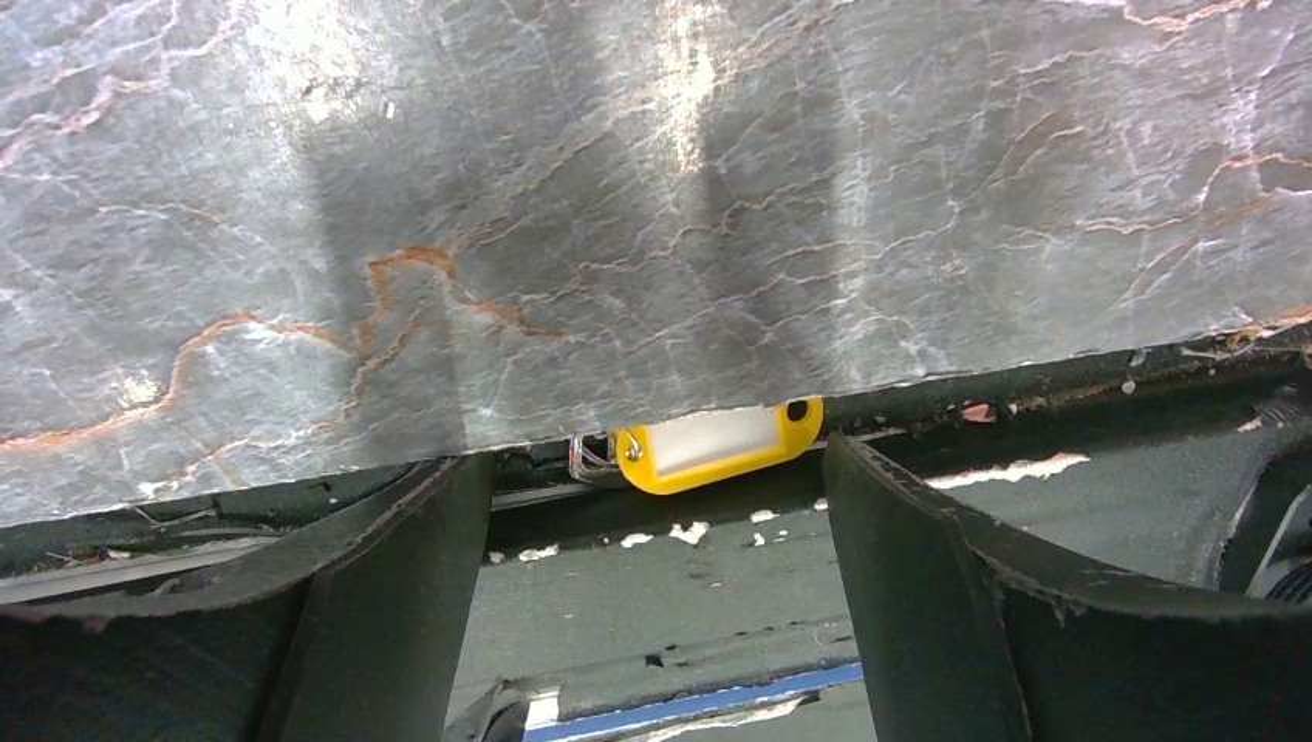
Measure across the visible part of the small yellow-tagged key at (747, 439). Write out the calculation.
True size ≈ 4.7 cm
Edges: (620, 467), (821, 423)
Size in the image = √((821 − 620)² + (467 − 423)²) = 206 px
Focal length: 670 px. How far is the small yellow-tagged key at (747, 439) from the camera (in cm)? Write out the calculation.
Depth = focal length × true size ÷ size in the image = 670 × 4.7 ÷ 206 = 15.3 cm
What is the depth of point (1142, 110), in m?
0.12
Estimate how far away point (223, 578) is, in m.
0.07
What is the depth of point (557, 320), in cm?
11.9
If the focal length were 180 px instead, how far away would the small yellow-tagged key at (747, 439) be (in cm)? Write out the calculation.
Depth = focal length × true size ÷ size in the image = 180 × 4.7 ÷ 206 = 4.1 cm
